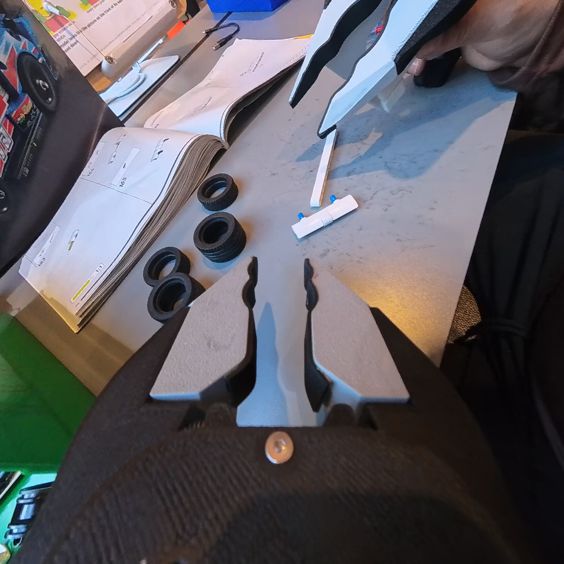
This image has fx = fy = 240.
what is distance between the grey worktop at (412, 232) and pixel (289, 300)
Measure in cm.

10.5 centimetres

what is distance between the open instruction booklet at (128, 210) and pixel (466, 300)
Measure in cm.

40.1 centimetres

what is distance between pixel (461, 360) and pixel (546, 168)
Measure in cm.

22.9 centimetres

what is distance between pixel (194, 18) and pixel (378, 16)
Measure in cm.

75.5 centimetres

